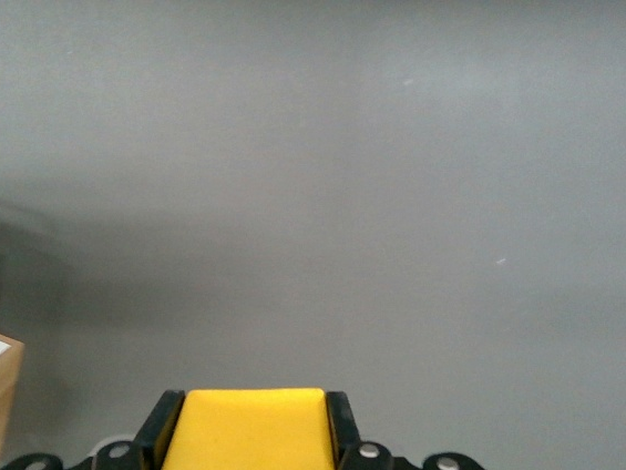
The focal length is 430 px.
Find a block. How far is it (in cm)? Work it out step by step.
Location: (247, 465)
Endpoints: (164, 460), (332, 460)
Apparent span = 332 - 164 = 168 px
True span: about 4.8 cm
Distance = focal length * true span / apparent span = 430 * 4.8 / 168 = 12.3 cm
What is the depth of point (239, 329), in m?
0.620
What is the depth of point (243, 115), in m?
0.514
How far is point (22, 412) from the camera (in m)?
0.705
